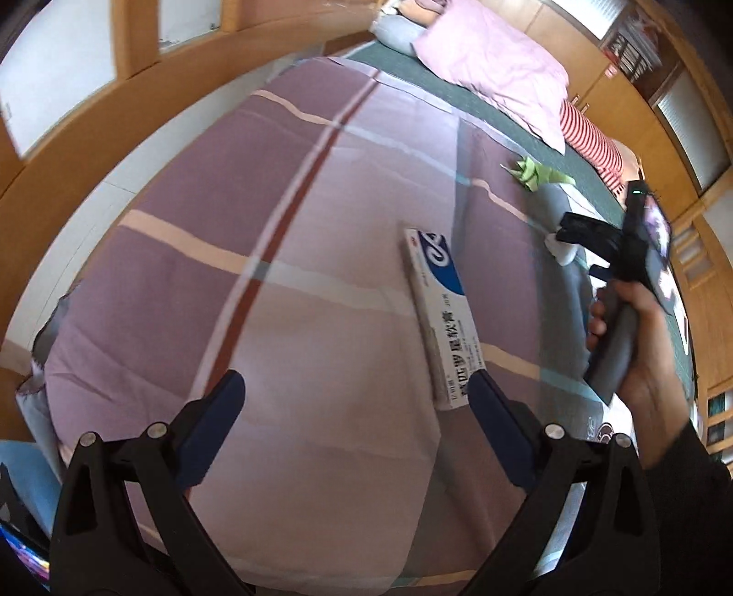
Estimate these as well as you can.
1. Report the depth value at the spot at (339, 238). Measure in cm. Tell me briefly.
Looking through the camera, the spot at (339, 238) is about 21.6 cm away.
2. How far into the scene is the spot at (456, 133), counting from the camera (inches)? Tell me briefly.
The spot at (456, 133) is at a depth of 14.2 in.
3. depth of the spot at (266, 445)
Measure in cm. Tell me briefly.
Along the camera's viewing axis, the spot at (266, 445) is 14.2 cm out.
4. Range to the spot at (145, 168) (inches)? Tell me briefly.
In camera coordinates, the spot at (145, 168) has a depth of 6.8 in.
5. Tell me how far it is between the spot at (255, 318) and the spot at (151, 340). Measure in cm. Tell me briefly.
Measured point to point, the spot at (255, 318) and the spot at (151, 340) are 7.2 cm apart.
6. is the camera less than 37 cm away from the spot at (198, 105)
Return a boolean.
true
